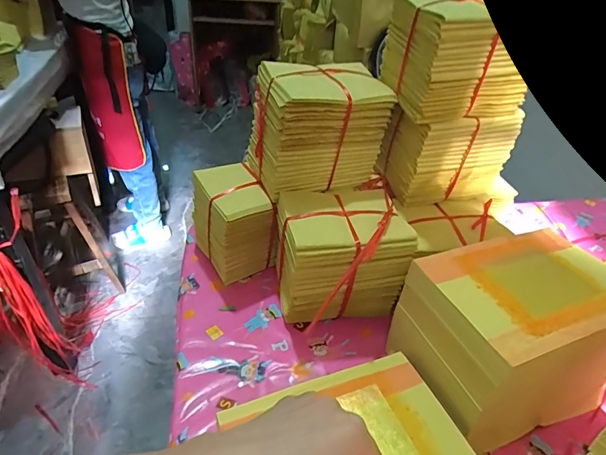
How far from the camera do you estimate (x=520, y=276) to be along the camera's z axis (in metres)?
0.477

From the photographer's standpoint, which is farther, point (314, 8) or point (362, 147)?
point (314, 8)

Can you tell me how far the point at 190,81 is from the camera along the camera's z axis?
8.484 feet

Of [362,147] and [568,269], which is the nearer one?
[568,269]

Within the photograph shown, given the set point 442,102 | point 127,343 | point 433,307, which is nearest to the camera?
point 433,307

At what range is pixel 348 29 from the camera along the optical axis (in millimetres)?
1306

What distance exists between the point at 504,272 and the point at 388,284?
0.148 meters

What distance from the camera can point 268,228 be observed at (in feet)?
1.949

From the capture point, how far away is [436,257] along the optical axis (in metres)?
0.484

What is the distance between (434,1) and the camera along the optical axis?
0.476 meters

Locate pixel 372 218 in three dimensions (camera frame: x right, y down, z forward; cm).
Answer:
(9.4, -1.2, 54.5)

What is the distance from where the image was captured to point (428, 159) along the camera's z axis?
563 millimetres

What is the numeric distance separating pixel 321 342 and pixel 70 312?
4.074 ft

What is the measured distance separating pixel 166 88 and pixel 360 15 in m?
1.890

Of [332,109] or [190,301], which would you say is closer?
[332,109]

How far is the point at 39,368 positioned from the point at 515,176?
157.1 cm

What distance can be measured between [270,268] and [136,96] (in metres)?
1.037

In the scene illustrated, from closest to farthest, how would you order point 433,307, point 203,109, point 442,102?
point 433,307, point 442,102, point 203,109

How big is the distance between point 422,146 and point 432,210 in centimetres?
11.6

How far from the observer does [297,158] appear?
54.5cm

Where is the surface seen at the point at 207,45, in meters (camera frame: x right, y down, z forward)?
(-0.564, -1.072, 2.362)

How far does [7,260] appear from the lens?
97.2 cm

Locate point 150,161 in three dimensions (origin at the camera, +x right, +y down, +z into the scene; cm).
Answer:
(-61.0, -26.3, 160.1)
